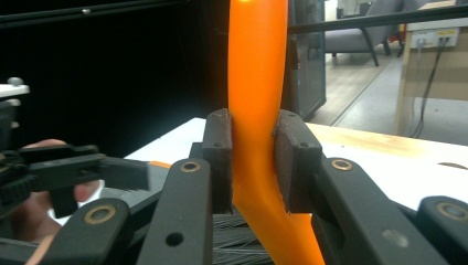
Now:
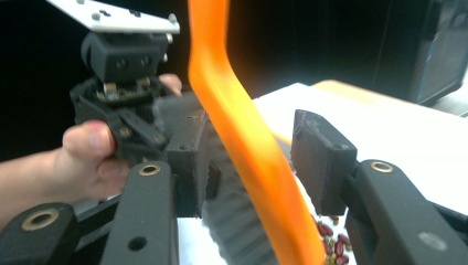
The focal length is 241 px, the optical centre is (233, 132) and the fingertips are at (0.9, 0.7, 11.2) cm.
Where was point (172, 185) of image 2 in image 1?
[11, 227]
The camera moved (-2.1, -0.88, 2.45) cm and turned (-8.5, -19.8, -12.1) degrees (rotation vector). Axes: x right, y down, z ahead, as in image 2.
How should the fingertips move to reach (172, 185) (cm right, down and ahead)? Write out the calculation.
Same point in image 1: (11, 227)
Lens distortion: small
Without the rotation = (11, 227) rotated by (8.5, 19.8, 12.1) degrees = (128, 143)
Disparity in x = 128 - 172 = -44 px
Pixels from centre = 128 - 233 = -105 px
Depth = (focal length × move right - pixels from centre × move ahead) / disparity = (241 × (-2.1) - (-105) × 2.45) / (-44) = (-506.1 - (-257.25)) / (-44) = -248.85 / (-44) = 5.7 cm
Right of the camera = (x - centre x) × depth / focal length = (172 - 233) × 5.7 / 241 = -1.4 cm
Down from the camera = (y - centre y) × depth / focal length = (185 - 132) × 5.7 / 241 = 1.3 cm
From the fingertips = (right, down, depth) - fingertips = (-1.4, 1.3, 5.7) - (0.9, 0.7, 11.2) = (-2.3, 0.6, -5.5) cm
Would the fingertips close on that exact spot? no
